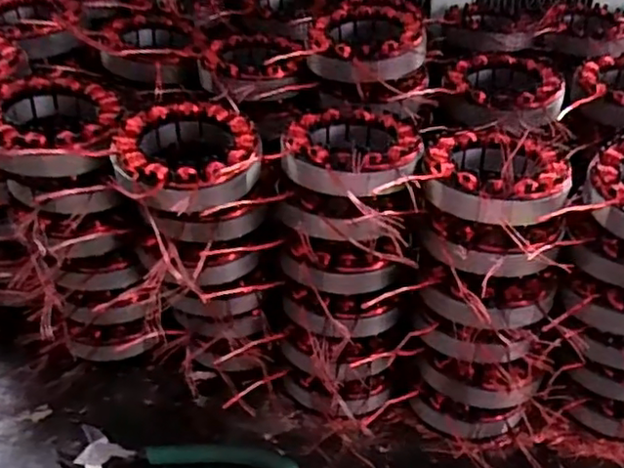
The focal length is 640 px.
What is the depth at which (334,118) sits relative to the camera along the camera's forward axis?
16.91 inches

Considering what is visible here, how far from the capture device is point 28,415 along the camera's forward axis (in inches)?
17.67

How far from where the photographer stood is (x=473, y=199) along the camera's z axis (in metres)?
0.36

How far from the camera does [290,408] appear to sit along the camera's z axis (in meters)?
0.46

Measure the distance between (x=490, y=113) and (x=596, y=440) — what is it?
9.49 inches

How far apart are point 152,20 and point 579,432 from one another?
1.541 ft

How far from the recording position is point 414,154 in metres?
0.39

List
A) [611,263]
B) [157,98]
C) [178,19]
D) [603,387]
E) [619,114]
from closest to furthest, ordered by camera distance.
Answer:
[611,263]
[603,387]
[619,114]
[157,98]
[178,19]

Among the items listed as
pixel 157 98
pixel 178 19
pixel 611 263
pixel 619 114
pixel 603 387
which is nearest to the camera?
pixel 611 263

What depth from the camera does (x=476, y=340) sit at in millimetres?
393

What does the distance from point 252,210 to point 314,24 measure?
6.69 inches

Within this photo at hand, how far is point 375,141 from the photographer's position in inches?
16.96

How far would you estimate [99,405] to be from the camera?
1.496 ft

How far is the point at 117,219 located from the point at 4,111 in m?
0.09

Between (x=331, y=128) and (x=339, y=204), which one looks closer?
(x=339, y=204)

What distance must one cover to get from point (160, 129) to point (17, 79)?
106 millimetres

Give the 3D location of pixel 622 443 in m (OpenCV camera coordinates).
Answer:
(0.217, 0.146, 0.434)

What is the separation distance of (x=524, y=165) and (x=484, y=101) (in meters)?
0.07

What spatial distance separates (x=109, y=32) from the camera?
1.716 ft

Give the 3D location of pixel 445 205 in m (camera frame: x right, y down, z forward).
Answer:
(0.079, -0.017, 0.377)

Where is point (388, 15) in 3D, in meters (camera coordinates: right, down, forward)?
(0.058, -0.164, 0.489)

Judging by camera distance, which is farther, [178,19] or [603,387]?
[178,19]

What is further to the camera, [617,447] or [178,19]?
[178,19]
